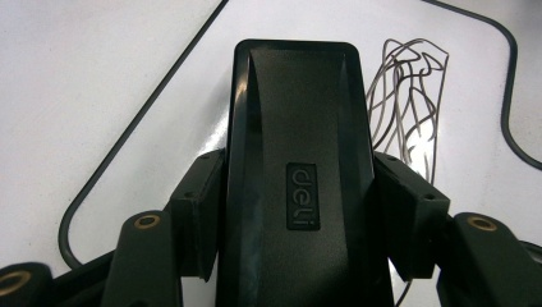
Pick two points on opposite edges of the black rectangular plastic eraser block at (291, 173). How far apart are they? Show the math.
Real size ≈ 4.1 cm
Edge pixels: (228, 173), (372, 173)
Apparent size = 372 − 228 = 144 px
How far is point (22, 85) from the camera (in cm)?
13.9
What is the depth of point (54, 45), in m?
0.149
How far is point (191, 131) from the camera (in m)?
0.128
